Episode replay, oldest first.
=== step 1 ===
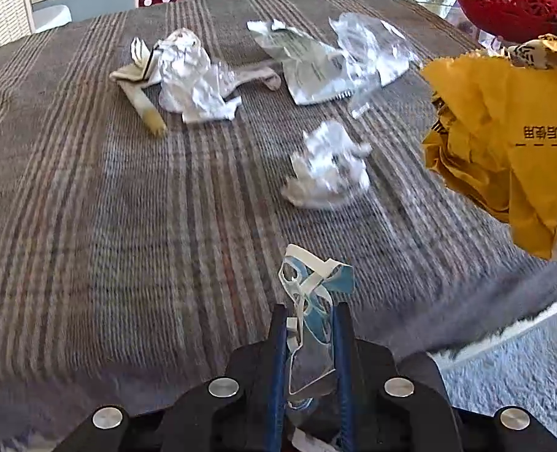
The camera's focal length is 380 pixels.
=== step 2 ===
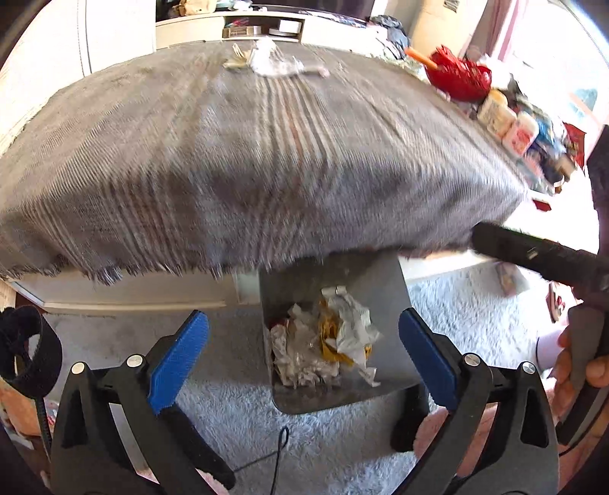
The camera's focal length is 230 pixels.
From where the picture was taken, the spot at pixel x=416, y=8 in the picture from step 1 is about 51.1 centimetres away.
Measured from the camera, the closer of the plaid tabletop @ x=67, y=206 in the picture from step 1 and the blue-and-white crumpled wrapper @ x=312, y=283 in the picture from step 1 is the blue-and-white crumpled wrapper.
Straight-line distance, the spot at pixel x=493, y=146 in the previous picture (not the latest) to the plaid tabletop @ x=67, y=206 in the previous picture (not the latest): 23.3 centimetres.
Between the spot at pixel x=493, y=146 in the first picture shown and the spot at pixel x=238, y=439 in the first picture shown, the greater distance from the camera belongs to the spot at pixel x=493, y=146 in the first picture shown.
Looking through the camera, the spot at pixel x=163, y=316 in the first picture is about 17.0 centimetres away.
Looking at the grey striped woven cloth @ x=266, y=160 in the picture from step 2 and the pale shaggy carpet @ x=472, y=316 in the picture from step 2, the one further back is the pale shaggy carpet.
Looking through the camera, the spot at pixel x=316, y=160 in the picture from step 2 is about 15.6 centimetres away.
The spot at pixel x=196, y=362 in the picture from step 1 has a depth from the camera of 16.6 centimetres.
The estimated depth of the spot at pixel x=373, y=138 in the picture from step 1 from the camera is 26.5 centimetres.
